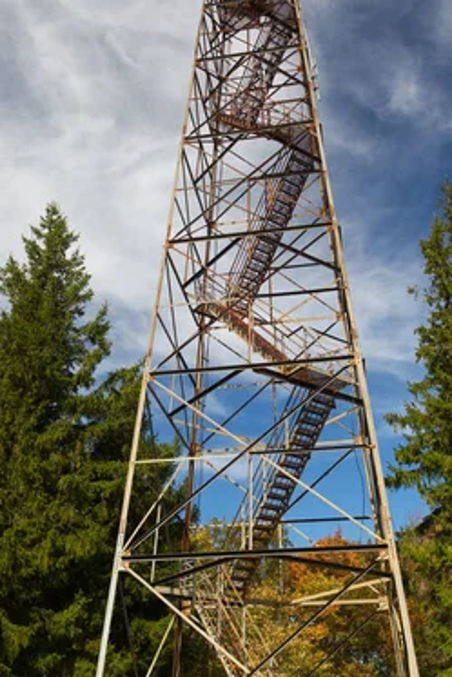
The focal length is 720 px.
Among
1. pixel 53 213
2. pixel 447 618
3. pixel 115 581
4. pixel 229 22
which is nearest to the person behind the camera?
pixel 115 581

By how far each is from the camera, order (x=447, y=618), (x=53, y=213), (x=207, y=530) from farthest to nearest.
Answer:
(x=207, y=530)
(x=53, y=213)
(x=447, y=618)

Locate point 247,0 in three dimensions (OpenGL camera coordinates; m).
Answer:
(0.54, 8.32, -18.00)

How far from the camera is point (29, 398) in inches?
720

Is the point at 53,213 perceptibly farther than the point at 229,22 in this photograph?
Yes

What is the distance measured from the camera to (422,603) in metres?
15.1

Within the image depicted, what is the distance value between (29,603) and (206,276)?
27.6 feet

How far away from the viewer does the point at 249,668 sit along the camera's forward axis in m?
11.8

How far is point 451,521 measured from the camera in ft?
47.1

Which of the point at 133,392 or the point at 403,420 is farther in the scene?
the point at 133,392

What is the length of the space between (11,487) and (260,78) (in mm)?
11417

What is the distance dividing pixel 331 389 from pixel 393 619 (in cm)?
423

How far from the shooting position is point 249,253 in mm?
15121

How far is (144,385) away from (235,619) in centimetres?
495

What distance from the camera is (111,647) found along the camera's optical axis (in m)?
16.3

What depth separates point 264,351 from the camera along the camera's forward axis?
1445 centimetres

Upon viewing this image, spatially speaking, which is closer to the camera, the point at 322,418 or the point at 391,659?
the point at 322,418

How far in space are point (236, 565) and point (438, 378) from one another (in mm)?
5822

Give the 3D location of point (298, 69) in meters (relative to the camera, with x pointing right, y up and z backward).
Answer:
(1.74, 6.40, -17.34)

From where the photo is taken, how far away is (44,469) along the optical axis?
680 inches

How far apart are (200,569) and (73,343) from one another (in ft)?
31.1

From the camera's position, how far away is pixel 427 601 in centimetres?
1533

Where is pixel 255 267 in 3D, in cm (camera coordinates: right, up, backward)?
(62, 151, -1545)
